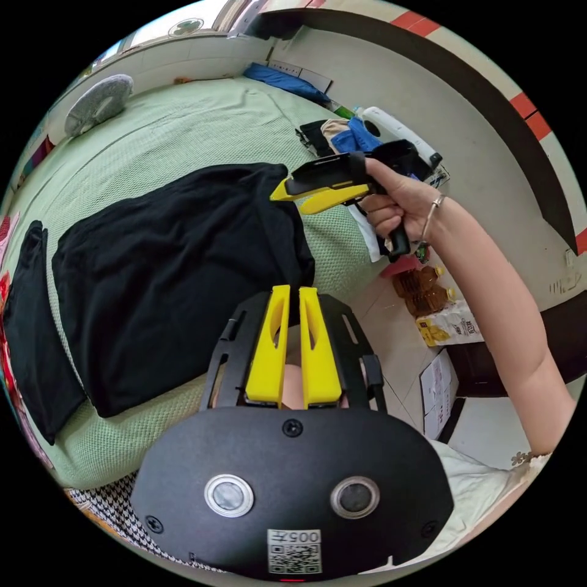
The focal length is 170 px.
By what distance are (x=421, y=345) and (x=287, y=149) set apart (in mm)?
1790

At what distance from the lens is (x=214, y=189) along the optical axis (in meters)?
0.305

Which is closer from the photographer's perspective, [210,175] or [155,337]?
[155,337]

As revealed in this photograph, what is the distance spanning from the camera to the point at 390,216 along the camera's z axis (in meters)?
0.205

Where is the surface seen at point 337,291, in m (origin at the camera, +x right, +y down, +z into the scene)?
(0.097, -0.013, 0.387)

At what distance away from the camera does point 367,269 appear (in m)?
0.451

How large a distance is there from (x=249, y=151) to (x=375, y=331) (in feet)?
4.055

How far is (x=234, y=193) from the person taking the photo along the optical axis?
1.038 ft

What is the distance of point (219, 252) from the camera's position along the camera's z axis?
28.7 centimetres

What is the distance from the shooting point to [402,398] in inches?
43.72

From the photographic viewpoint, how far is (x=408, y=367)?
120.6 cm

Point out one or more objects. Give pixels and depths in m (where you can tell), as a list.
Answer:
- green bed (183,134)
- black short sleeve shirt (171,269): 0.253 m
- grey cushion (101,104)

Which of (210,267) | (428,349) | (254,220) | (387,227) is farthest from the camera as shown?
(428,349)

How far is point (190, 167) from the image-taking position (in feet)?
0.971

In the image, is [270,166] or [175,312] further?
[270,166]

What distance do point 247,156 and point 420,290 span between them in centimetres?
142.5

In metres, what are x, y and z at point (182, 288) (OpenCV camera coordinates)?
(-0.192, -0.014, 0.252)

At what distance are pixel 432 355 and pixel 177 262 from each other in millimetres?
2101
